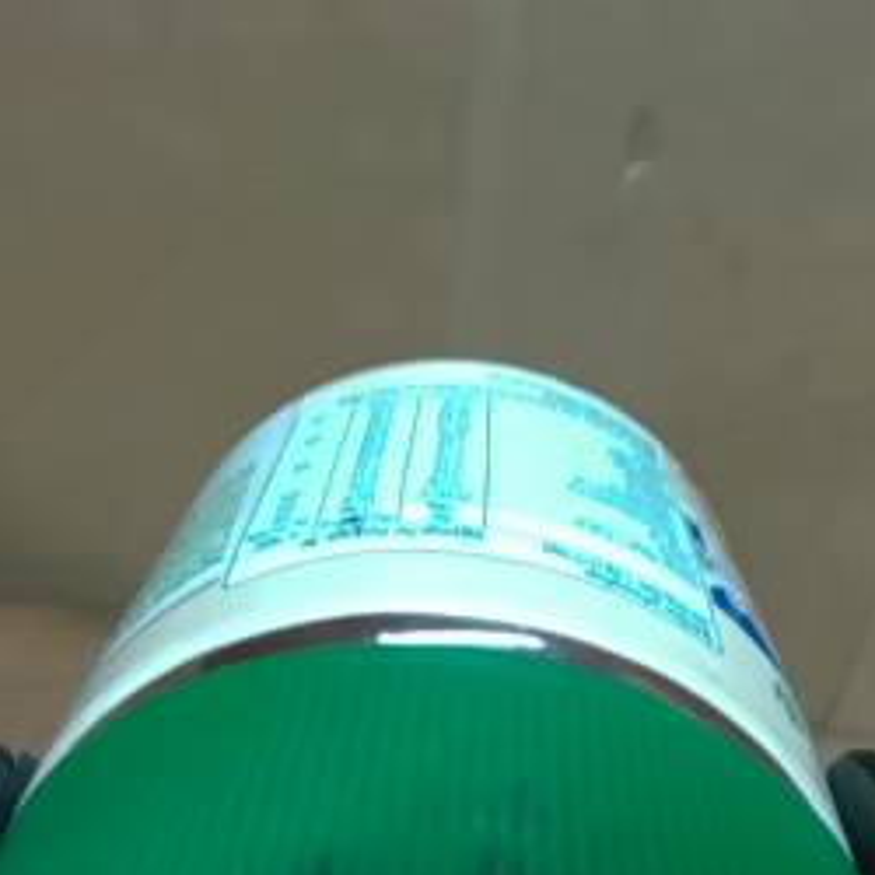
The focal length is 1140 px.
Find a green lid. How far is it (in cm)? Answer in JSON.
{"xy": [425, 834], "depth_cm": 6.6}
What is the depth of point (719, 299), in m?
0.30
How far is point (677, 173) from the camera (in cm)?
27.7
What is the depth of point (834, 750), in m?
0.41
